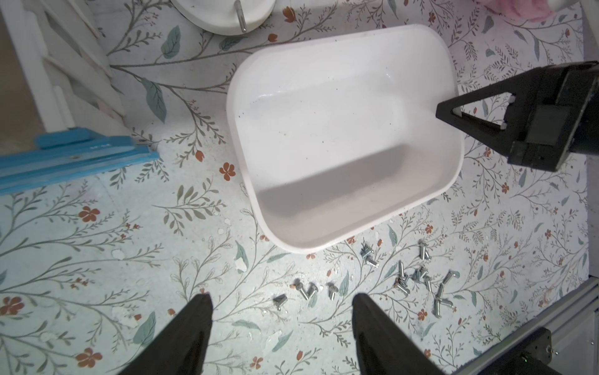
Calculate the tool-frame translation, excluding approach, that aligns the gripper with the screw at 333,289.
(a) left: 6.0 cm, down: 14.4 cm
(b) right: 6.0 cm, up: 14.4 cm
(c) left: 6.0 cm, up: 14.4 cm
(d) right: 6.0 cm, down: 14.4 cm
d
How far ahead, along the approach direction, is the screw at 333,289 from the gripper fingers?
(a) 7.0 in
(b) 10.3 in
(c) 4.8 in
c
